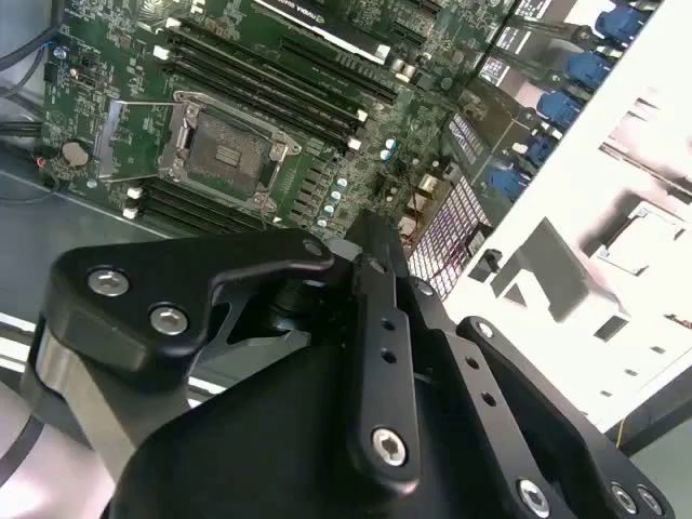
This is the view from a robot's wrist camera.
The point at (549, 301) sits 28 centimeters from the camera.
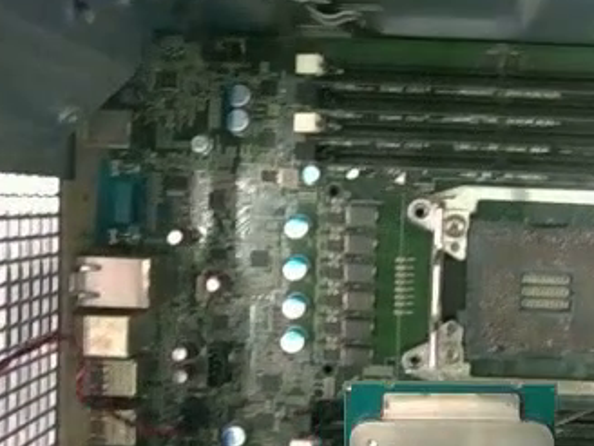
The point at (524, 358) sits 26 centimeters from the camera.
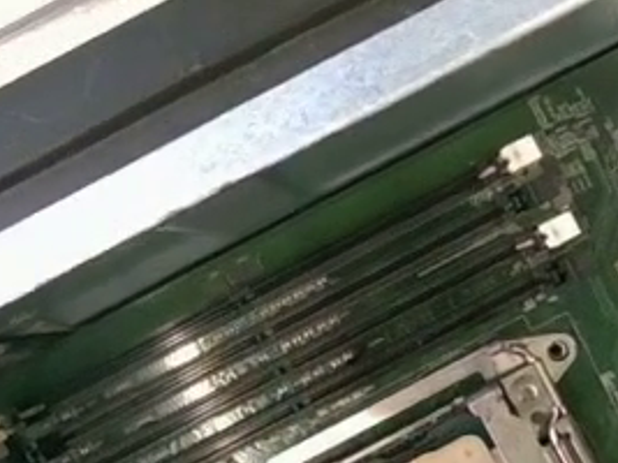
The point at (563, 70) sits 23 centimeters from the camera.
